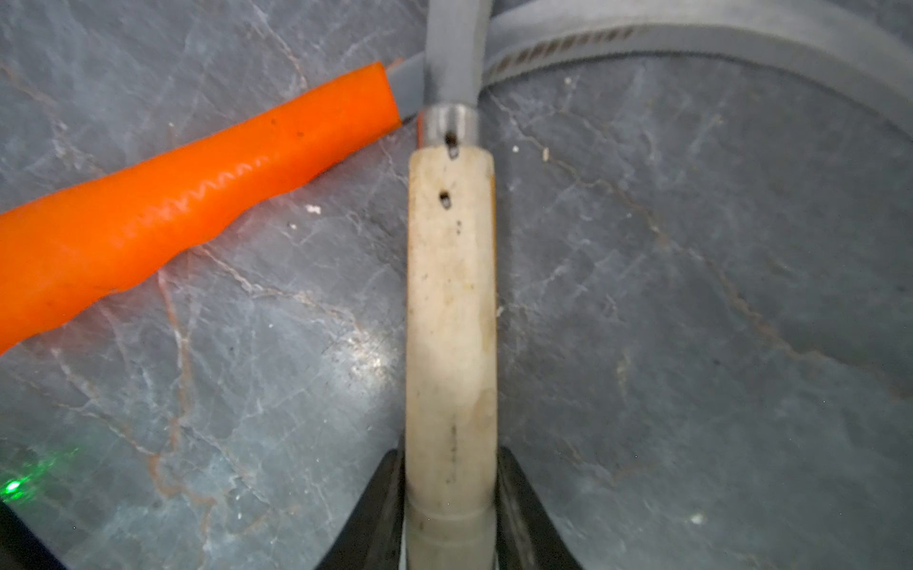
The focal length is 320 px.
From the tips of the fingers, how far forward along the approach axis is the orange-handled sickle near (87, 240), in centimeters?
1.3 centimeters

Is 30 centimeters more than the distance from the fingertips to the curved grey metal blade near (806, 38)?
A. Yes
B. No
A. Yes

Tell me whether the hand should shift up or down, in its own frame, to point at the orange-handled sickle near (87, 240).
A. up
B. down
A. up

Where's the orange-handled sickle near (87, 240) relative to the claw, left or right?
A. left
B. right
A. left

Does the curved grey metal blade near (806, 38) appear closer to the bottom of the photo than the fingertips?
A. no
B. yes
A. no

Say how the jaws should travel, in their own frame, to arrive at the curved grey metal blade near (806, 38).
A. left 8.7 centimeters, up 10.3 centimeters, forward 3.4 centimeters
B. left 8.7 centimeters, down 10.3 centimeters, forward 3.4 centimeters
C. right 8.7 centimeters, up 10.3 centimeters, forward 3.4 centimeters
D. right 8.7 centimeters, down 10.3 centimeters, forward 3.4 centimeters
C. right 8.7 centimeters, up 10.3 centimeters, forward 3.4 centimeters

